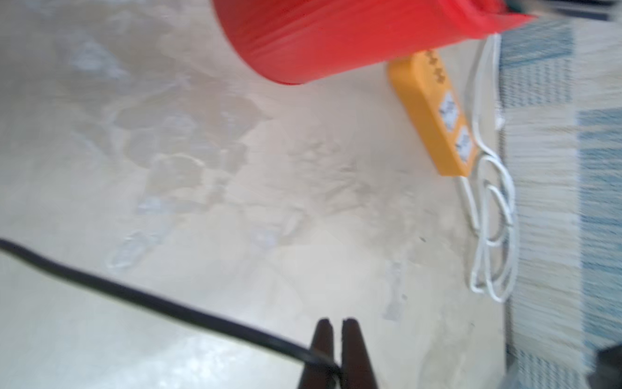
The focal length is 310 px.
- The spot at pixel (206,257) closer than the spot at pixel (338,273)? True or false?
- True
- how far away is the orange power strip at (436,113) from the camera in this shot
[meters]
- 0.307m
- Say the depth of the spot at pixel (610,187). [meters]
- 0.448m
